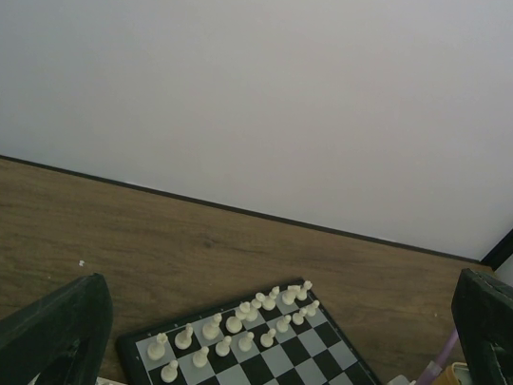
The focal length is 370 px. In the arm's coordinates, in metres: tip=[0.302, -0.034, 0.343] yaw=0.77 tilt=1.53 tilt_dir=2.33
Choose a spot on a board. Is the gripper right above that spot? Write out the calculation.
Board: pixel (313, 354)
Where the gripper would land: below the image
Gap right in the image ≈ 0.182 m
Gap up in the image ≈ 0.235 m
Image right, in the arm's axes = (cos(yaw), sin(yaw)) = (cos(0.77), sin(0.77)) = (0.718, 0.696)
Image up, in the arm's axes = (-sin(yaw), cos(yaw)) = (-0.696, 0.718)
Move = gap right × image right + gap up × image up = 0.182 × (0.718, 0.696) + 0.235 × (-0.696, 0.718) = (-0.033, 0.295) m
Target = tip + move = (0.302, -0.034) + (-0.033, 0.295) = (0.269, 0.261) m
Distance to move = √((-0.033)² + 0.295²) = 0.297 m
Lined up (within 0.02 m)? 0.297 ≥ 0.02, so no
